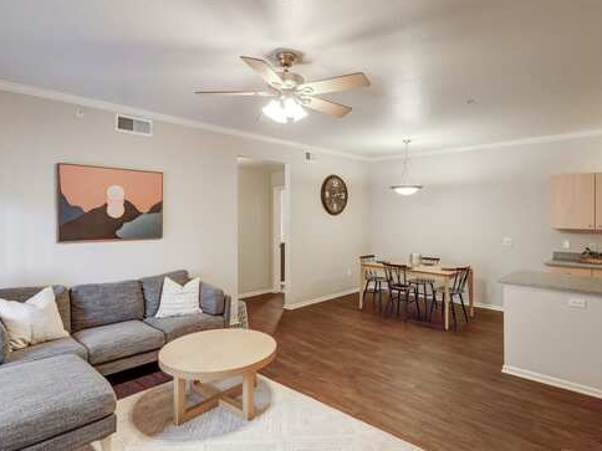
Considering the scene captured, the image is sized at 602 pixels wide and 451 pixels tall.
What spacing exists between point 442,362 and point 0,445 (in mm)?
3567

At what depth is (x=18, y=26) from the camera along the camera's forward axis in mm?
2198

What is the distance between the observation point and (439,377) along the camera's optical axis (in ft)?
11.1

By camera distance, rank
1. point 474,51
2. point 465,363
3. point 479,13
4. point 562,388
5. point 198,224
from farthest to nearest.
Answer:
point 198,224 → point 465,363 → point 562,388 → point 474,51 → point 479,13

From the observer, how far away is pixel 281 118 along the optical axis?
258cm

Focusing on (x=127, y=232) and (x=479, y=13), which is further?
(x=127, y=232)

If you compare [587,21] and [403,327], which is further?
[403,327]

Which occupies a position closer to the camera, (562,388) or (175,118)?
(562,388)

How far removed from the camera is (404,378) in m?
3.38

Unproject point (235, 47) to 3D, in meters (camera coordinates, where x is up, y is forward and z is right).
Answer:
(1.24, 2.41, -0.45)

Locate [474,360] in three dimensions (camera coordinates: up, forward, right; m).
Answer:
(-1.44, 3.75, 1.85)

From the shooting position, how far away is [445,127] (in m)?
4.58

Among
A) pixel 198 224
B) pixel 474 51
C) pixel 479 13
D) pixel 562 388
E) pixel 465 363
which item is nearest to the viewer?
pixel 479 13

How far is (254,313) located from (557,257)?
4578mm

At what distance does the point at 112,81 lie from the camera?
3105 mm

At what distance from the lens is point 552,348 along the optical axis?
10.5ft

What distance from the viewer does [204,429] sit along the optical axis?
2.60 meters

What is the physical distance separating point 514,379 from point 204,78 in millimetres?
3938

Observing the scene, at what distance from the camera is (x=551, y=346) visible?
321 cm

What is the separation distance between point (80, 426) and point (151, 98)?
2865mm

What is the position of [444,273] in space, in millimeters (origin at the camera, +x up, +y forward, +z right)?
(-649, 4730, 1953)

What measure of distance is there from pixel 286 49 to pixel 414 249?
5.08 meters

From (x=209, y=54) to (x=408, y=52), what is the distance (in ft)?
4.71
